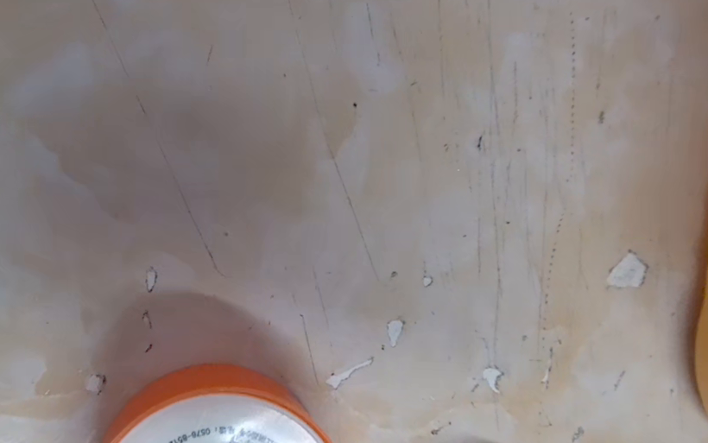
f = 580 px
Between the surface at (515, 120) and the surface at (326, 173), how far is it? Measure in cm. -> 5.9 centimetres.
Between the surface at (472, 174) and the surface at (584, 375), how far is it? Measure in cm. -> 7.1 centimetres.
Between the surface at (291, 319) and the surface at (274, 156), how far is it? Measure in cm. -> 4.4 centimetres.
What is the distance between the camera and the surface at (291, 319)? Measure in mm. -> 165 millimetres.
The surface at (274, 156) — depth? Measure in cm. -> 16.3 centimetres.
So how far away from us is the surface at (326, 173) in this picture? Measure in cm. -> 16.8 centimetres.
